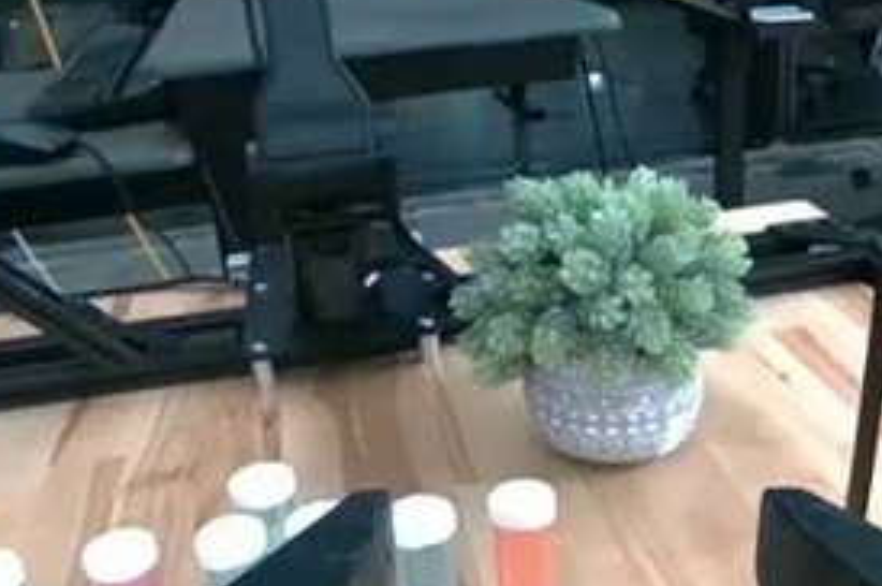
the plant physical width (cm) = 13
